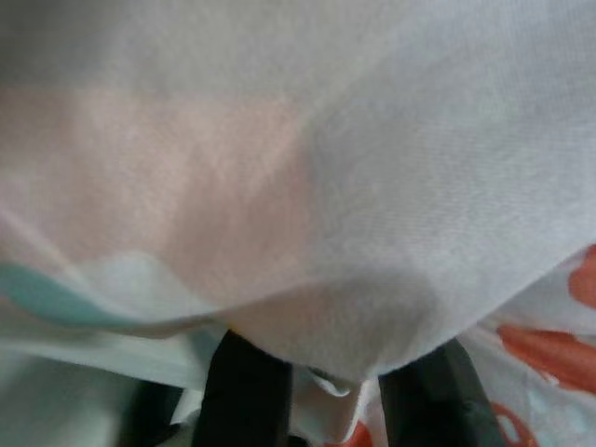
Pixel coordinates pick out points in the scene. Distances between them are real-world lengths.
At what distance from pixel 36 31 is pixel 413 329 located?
3.10 inches

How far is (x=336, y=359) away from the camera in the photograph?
6.3 centimetres

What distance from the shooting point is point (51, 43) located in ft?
0.211

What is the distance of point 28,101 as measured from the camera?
0.065 m

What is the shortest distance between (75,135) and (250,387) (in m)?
0.055

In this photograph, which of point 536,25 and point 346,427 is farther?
point 346,427

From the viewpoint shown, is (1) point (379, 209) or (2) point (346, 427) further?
(2) point (346, 427)

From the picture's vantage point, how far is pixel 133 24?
0.066m

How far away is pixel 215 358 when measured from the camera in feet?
0.212

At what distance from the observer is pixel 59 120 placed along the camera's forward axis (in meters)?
0.068

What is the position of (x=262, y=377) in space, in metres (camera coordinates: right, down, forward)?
(-0.007, 0.025, 0.062)

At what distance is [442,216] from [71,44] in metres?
0.069

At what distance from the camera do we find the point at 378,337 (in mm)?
62

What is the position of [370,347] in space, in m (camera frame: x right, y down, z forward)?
(0.011, 0.020, 0.062)

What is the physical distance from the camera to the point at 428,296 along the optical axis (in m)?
0.060

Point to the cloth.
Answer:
(354, 187)

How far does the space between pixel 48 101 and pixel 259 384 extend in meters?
0.061

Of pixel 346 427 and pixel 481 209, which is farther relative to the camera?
pixel 346 427
